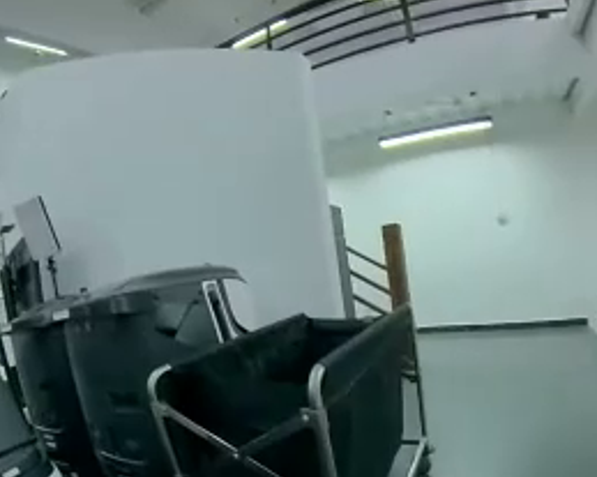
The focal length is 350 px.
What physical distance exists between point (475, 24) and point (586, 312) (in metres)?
3.062

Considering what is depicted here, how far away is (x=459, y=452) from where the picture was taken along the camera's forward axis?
132.0 cm

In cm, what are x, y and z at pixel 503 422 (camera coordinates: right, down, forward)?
(111.6, 96.3, 150.1)

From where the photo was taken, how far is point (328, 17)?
338.2 centimetres

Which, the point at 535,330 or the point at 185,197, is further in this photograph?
the point at 535,330

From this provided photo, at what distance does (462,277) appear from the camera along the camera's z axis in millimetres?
3667

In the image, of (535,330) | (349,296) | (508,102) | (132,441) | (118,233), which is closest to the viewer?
(132,441)

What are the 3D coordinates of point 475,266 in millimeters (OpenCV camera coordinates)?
(1970, 243, 3597)

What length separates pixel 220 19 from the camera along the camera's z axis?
5922 millimetres

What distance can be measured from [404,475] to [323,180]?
132.7cm

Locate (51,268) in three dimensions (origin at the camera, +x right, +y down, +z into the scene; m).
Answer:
(-1.718, 0.127, 2.239)

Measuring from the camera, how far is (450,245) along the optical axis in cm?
374.7

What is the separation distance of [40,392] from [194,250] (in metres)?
1.018

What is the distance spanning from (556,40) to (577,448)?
2.971 meters

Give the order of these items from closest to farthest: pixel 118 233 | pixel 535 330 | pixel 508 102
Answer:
pixel 118 233 → pixel 535 330 → pixel 508 102

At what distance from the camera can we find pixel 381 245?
4133mm

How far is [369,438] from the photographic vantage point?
2.632 feet

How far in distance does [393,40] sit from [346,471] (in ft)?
11.075

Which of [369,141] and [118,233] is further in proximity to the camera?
[369,141]

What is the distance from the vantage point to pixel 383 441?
908 millimetres

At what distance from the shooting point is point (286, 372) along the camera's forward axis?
130.0 cm

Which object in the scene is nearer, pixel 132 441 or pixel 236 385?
pixel 236 385

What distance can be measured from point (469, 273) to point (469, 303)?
34.6 centimetres
